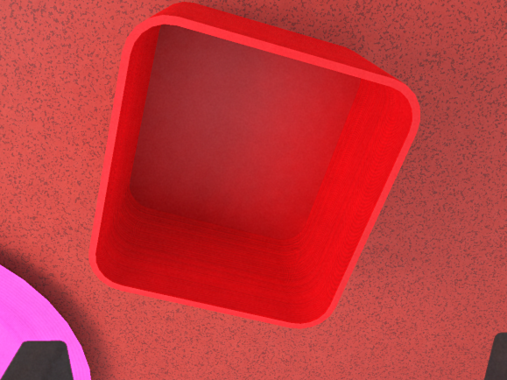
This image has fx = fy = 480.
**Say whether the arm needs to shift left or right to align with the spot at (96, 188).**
Going by the photo, left.

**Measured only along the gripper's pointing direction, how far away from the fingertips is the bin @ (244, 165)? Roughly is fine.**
190 millimetres in the pointing direction.

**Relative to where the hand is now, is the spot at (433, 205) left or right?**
The spot at (433, 205)? right.

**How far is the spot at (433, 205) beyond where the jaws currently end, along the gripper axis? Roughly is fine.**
The spot at (433, 205): 194 millimetres.

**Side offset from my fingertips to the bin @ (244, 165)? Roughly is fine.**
For the bin @ (244, 165): 2 millimetres to the left.

